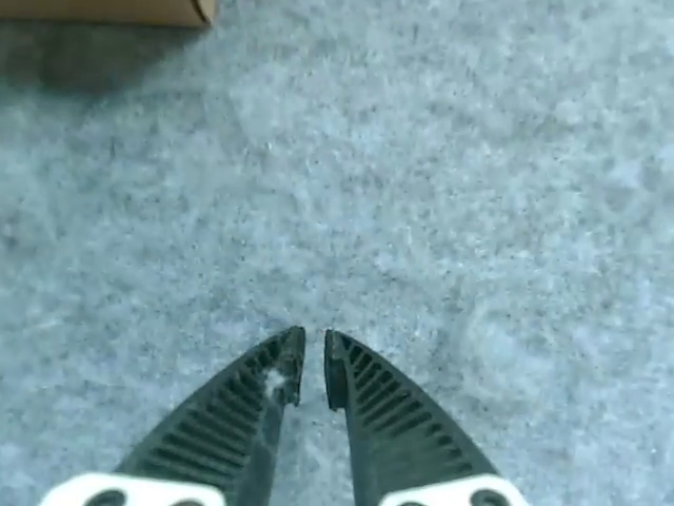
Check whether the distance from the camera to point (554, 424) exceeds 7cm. Yes.
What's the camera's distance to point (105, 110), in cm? 14.6cm.
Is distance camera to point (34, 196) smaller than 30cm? Yes.
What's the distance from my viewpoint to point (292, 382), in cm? 10.7cm.
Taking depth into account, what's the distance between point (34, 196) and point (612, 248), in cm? 17.1cm.
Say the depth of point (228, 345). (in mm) 136mm.
